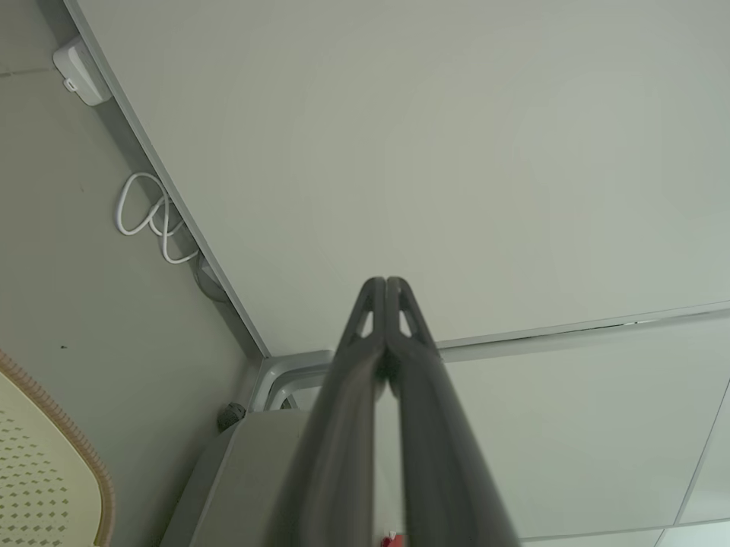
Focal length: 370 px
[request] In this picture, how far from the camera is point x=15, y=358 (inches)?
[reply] 19.5 inches
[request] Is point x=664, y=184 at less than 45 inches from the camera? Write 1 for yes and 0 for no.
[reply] 1
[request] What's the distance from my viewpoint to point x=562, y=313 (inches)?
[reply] 32.6 inches
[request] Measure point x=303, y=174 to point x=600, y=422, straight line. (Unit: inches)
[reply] 41.7 inches
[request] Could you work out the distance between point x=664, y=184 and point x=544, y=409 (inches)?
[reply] 26.5 inches
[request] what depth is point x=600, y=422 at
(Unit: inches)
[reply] 40.3 inches
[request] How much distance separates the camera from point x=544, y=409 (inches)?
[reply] 40.0 inches
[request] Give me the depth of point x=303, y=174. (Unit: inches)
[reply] 27.2 inches
